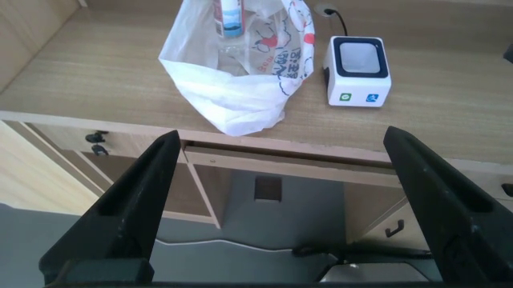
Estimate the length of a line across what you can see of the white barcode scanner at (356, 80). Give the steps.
Actual size ~ 12.2 cm
Endpoints: (356, 105), (358, 36)
Size in the image = sqrt((358 - 356)**2 + (105 - 36)**2) = 69 px
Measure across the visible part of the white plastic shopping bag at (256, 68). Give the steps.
Actual size ~ 22.9 cm
Endpoints: (164, 68), (313, 68)
Size in the image = 313 - 164 = 149 px
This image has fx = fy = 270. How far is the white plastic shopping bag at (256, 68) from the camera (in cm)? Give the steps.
Distance = focal length * actual size / size in the image = 270 * 22.9 / 149 = 41.5 cm
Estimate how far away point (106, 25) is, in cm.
58.2
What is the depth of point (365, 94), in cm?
43.5
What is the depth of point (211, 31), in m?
0.50
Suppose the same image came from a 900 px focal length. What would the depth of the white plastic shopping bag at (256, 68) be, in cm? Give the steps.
Distance = focal length * actual size / size in the image = 900 * 22.9 / 149 = 138.3 cm
